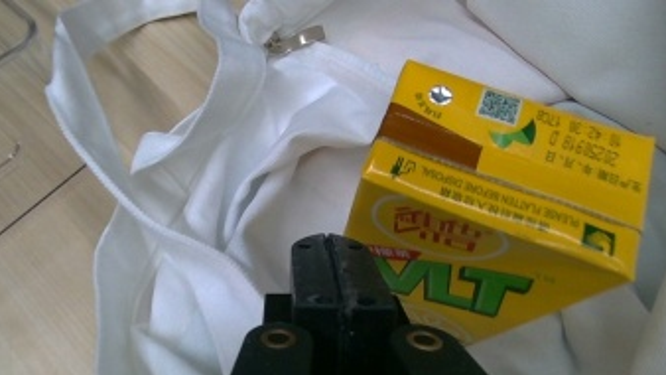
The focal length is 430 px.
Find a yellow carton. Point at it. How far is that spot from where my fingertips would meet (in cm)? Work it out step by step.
Where the fingertips would meet: at (317, 261), depth ≈ 11.2 cm
Yellow carton: at (497, 220), depth ≈ 9.5 cm
Ahead = object depth − fingertip depth = 9.5 − 11.2 = -1.7 cm
Right of the fingertips ≈ 3.9 cm
Down from the fingertips ≈ -1.0 cm
Distance = √(ahead² + right² + down²) = √((-1.7)² + 3.9² + (-1.0)²) = 4.4 cm
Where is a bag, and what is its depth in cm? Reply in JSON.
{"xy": [235, 184], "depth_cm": 19.3}
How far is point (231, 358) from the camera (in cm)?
13.3
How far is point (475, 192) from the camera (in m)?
0.097
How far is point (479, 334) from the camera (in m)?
0.149
